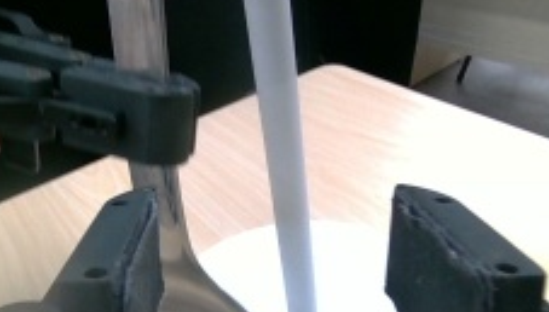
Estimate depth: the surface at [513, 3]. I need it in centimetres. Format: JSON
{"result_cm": 154.3}
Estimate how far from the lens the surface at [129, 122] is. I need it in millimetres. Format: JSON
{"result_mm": 149}
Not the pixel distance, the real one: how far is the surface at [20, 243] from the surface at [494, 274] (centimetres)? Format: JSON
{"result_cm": 47.0}
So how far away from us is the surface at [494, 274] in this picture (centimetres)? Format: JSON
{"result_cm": 7.0}
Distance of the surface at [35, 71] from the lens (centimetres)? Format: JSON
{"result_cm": 15.5}
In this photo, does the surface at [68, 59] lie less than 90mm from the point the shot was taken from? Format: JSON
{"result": false}
